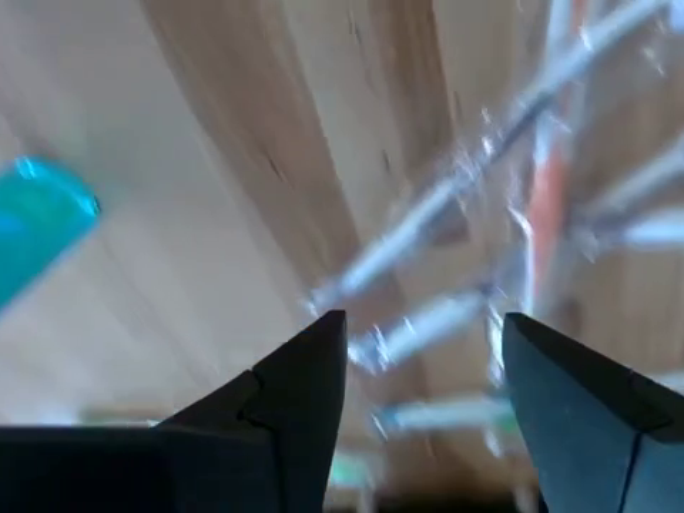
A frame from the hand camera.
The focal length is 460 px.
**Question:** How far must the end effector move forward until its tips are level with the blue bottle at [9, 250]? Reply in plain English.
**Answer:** Looks like 46 mm.

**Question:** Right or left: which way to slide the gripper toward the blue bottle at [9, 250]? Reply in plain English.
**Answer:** Left for the blue bottle at [9, 250].

